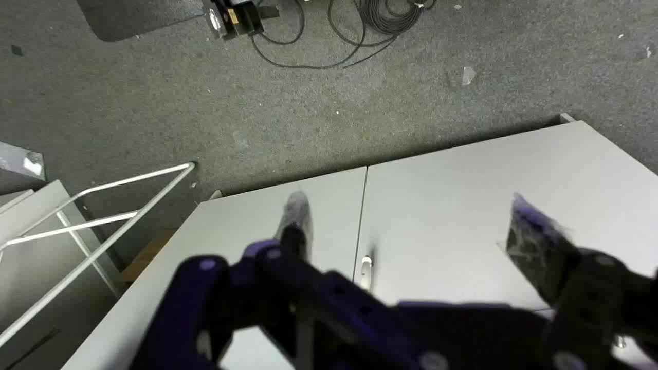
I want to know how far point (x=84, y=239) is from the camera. 1.51 metres from the camera.
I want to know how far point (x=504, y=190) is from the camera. 0.79 metres from the camera.
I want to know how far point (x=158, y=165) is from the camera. 1.36 metres from the camera.
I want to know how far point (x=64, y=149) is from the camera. 1.40 metres from the camera.
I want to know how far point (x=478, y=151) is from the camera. 0.97 metres from the camera.
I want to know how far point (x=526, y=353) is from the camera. 0.08 metres from the camera.
